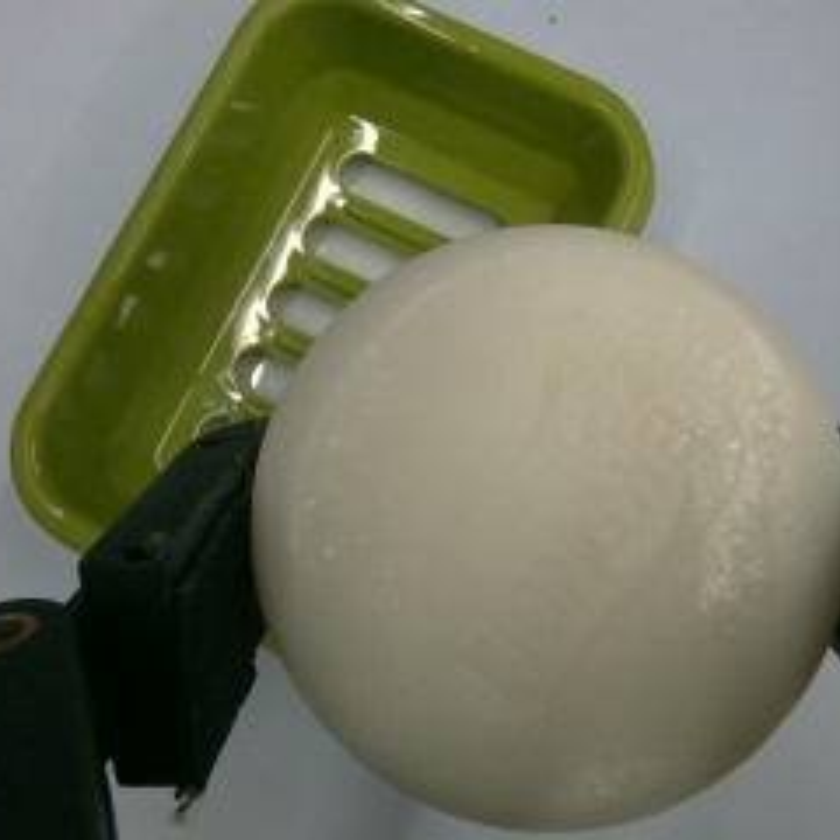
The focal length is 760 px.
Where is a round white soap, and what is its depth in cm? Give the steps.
Pixel: (554, 516)
Edges: (340, 317), (761, 738)
Apparent span = sqrt((761 - 340)**2 + (738 - 317)**2) = 595 px
Actual span ~ 6.0 cm
Distance from the camera = focal length * actual span / apparent span = 760 * 6.0 / 595 = 7.7 cm
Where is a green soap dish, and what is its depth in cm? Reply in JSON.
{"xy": [383, 134], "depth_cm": 18.5}
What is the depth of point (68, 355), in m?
0.15
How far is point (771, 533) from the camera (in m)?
0.07
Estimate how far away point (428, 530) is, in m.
0.07
